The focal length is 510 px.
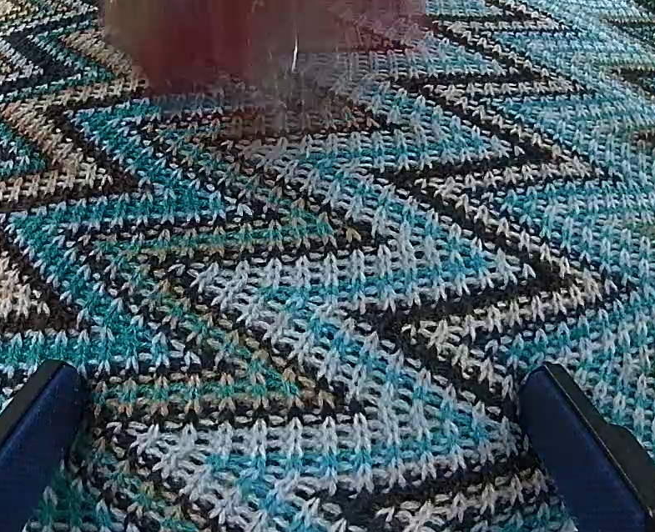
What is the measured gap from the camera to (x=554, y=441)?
0.298 feet

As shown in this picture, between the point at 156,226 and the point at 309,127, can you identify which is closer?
the point at 156,226

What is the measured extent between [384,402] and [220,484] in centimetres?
3.8

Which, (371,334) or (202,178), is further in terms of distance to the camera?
(202,178)

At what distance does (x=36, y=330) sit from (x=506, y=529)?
11.5cm

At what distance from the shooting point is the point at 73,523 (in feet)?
0.289

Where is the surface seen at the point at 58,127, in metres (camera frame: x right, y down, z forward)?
(-0.087, -0.044, 0.146)

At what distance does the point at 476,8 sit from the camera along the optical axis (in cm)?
18.9

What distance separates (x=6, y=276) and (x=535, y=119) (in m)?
0.165

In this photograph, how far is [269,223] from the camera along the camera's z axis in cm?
13.0

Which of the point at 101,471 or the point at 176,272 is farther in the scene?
the point at 176,272

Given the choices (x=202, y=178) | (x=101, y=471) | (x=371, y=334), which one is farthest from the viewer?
(x=202, y=178)

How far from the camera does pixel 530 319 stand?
0.388ft

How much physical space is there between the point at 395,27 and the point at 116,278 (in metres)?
0.134

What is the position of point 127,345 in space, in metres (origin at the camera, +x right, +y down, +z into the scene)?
(-0.045, 0.019, 0.111)

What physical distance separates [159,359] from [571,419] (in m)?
0.086

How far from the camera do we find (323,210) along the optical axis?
13.3cm

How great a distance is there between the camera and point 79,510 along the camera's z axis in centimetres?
9.0

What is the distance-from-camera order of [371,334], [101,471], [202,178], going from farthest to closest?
1. [202,178]
2. [371,334]
3. [101,471]

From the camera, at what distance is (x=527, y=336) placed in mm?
116

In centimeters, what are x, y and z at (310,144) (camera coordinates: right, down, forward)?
(-0.5, -3.5, 14.5)

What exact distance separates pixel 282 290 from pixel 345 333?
1.8 cm

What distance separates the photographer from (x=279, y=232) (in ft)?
0.423
